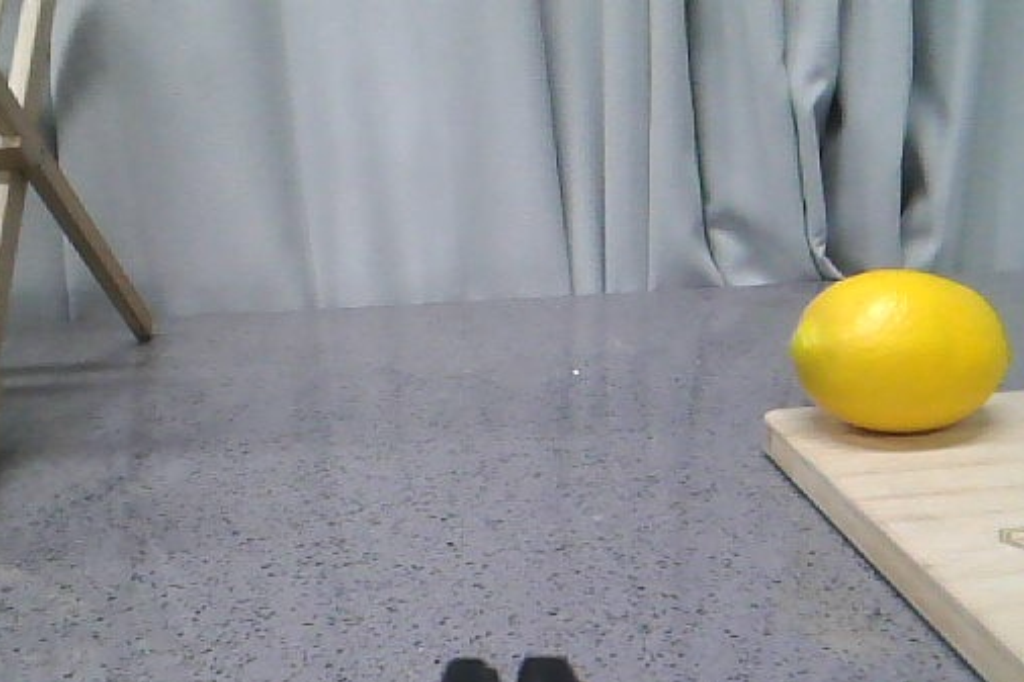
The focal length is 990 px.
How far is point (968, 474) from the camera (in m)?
0.37
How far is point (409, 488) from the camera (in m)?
0.43
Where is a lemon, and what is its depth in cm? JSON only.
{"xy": [897, 349], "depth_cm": 37.1}
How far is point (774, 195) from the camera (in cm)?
73.8
